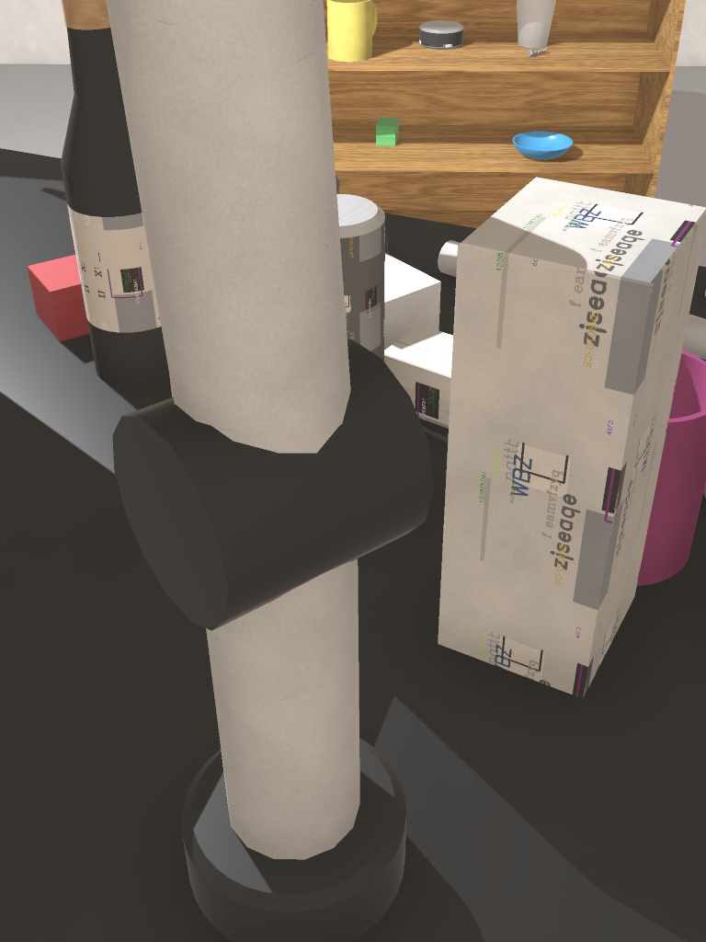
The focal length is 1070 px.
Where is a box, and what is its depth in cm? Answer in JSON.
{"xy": [559, 420], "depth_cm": 39.9}
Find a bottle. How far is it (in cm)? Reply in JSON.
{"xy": [108, 210], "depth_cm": 61.6}
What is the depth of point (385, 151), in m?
2.141
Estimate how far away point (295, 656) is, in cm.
30.9
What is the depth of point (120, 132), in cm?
60.1
